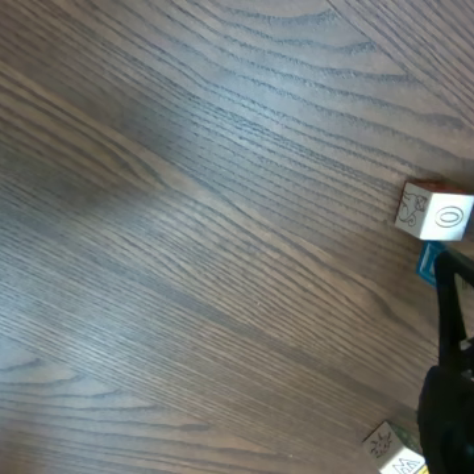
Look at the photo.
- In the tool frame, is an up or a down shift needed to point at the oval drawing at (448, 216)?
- Down.
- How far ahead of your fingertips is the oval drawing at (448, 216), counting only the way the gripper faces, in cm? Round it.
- About 17cm.
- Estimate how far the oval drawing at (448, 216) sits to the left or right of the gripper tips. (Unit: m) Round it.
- Right 0.16m.
